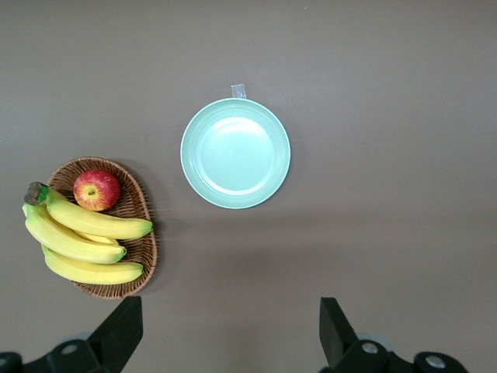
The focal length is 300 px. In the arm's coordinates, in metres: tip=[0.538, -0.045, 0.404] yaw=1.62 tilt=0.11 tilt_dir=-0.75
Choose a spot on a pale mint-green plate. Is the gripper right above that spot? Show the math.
Pale mint-green plate: at (235, 144)
Going straight down, the gripper lands at: (262, 188)
Error right in the picture: about -0.048 m
Error up in the picture: about 0.081 m
Picture right, in the arm's axes = (cos(yaw), sin(yaw)) = (cos(1.62), sin(1.62)) = (-0.049, 0.999)
Picture up, in the arm's axes = (-sin(yaw), cos(yaw)) = (-0.999, -0.049)
Move = error right * picture right + error up * picture up = -0.048 * (-0.049, 0.999) + 0.081 * (-0.999, -0.049) = (-0.079, -0.052) m
Target = tip + move = (0.538, -0.045) + (-0.079, -0.052) = (0.459, -0.097) m
Distance to move = sqrt((-0.079)^2 + (-0.052)^2) = 0.095 m
Lined up (within 0.02 m)? 0.095 >= 0.02, so no
